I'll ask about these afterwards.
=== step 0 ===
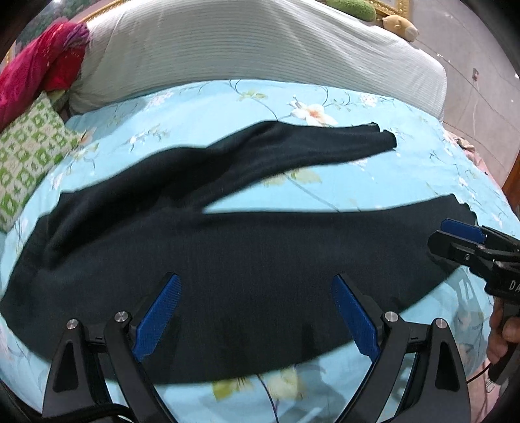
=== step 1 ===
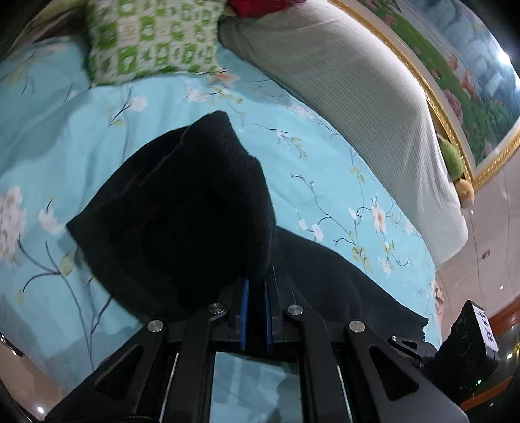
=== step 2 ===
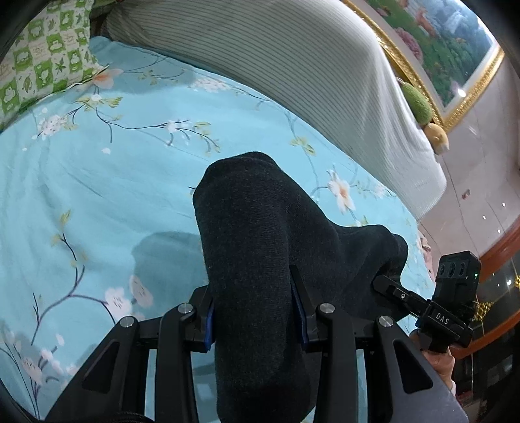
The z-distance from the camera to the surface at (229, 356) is 6.6 cm.
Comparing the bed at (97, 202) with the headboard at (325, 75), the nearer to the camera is the bed.
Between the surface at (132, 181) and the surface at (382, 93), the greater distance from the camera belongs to the surface at (382, 93).
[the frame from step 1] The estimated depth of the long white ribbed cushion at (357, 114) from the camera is 48.2 cm.
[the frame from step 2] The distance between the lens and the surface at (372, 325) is 6.2 cm.
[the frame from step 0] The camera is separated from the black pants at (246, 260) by 17.3 cm.
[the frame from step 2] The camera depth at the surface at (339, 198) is 38.4 cm.
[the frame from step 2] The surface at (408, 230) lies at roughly 58.7 cm from the camera.
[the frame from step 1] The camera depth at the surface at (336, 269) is 20.3 cm.
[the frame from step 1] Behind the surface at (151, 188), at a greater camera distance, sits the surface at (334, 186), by 28.8 cm.
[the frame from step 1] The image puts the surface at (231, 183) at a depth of 10.9 cm.
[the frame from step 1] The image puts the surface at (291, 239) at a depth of 21.2 cm.
